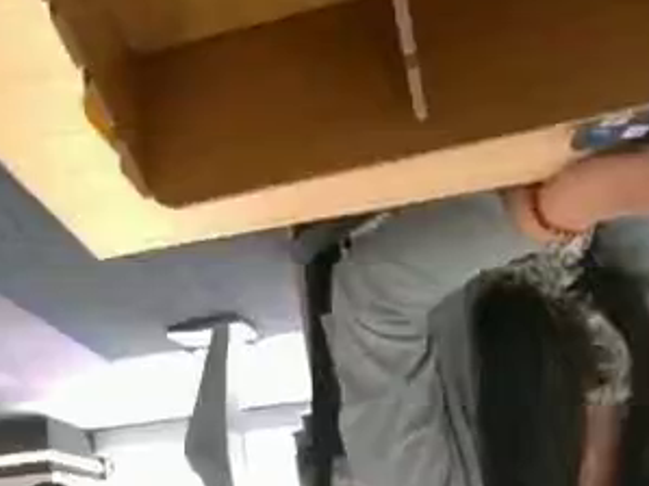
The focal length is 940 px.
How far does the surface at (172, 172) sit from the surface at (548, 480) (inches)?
26.8
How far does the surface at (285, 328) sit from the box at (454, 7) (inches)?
152.8
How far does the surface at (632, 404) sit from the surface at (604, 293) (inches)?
4.6
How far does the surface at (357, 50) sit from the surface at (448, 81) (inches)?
1.3
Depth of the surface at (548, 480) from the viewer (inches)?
35.9
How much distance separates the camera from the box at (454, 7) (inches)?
13.3
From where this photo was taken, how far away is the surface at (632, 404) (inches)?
38.6
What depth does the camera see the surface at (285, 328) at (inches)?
164.7
